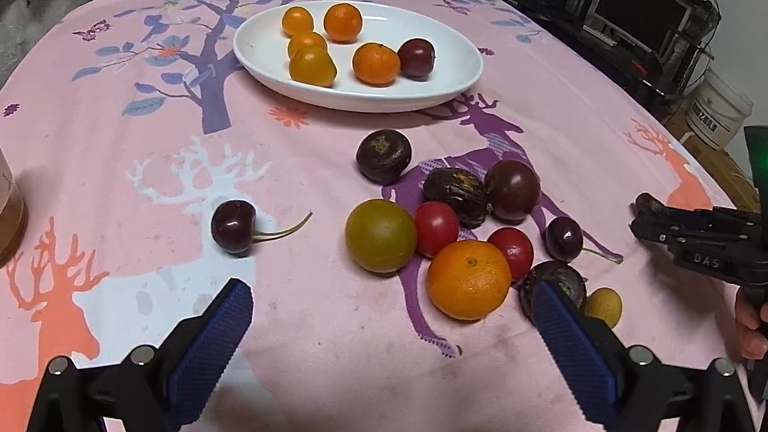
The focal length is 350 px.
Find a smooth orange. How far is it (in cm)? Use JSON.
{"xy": [469, 277], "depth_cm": 15.8}
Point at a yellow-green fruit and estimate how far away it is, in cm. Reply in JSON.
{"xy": [604, 305], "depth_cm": 16.8}
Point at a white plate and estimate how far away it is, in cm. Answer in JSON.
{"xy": [260, 43], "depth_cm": 32.8}
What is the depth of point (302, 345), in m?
0.149
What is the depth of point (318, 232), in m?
0.197
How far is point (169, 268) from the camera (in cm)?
15.8
